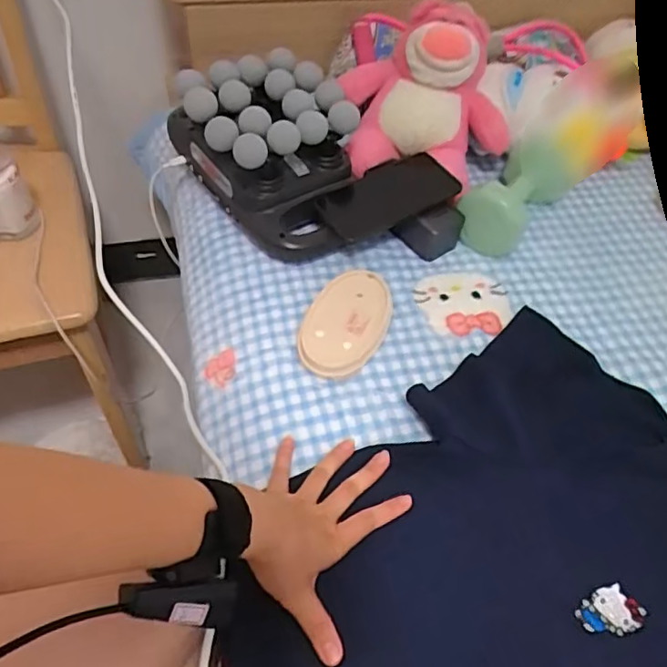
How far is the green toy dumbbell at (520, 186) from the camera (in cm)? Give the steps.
Endpoints: (557, 150), (466, 246)
Actual size: about 15.8 cm
Apparent size = sqrt((557 - 466)^2 + (246 - 150)^2) = 132 px
Focal length: about 590 px
Distance from the camera = focal length * actual size / apparent size = 590 * 15.8 / 132 = 70.6 cm
